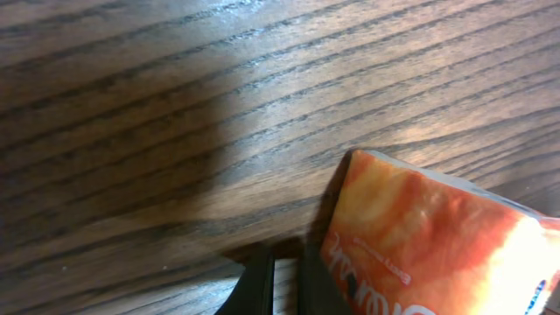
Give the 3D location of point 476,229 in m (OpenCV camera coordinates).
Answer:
(0.043, 0.016, 0.062)

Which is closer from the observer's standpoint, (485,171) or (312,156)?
(312,156)

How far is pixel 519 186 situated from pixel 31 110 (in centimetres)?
18.6

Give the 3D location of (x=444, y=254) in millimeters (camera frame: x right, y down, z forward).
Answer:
(38, 22, 65)

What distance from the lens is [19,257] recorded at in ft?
0.24

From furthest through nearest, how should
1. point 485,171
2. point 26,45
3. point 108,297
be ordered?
point 485,171 > point 108,297 > point 26,45

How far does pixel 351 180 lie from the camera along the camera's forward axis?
95 millimetres

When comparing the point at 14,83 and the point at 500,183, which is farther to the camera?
the point at 500,183

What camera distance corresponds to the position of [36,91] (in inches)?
2.58

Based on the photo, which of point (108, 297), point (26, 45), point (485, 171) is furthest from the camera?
point (485, 171)

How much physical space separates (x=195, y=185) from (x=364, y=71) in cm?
6.4

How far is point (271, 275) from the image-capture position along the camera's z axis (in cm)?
8.0

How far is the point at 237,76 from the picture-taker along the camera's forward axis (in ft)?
0.26

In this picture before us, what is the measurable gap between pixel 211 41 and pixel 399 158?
0.249 ft

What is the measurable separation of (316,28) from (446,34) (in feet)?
0.16

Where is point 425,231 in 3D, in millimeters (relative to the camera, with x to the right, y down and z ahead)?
(36, 18, 70)

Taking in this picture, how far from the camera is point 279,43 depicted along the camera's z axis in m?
0.08

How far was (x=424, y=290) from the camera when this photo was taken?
6.6 centimetres

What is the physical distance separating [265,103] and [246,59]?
0.53 inches

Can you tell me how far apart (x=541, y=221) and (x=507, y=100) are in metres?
0.08

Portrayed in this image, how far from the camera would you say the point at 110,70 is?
0.07 m

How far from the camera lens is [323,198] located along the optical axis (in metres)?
0.10
